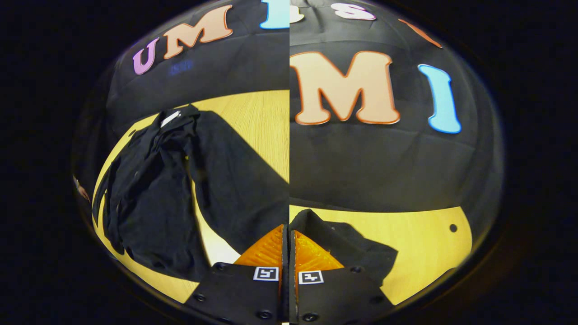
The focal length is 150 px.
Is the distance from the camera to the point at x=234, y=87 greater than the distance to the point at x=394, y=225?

yes

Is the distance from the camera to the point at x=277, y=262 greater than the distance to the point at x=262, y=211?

no

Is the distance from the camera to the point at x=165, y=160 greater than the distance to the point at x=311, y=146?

no

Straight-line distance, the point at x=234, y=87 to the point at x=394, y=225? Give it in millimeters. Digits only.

837

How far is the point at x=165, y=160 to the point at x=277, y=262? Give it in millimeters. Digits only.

260

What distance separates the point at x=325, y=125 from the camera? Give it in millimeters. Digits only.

480

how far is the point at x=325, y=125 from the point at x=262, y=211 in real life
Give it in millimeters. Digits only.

436

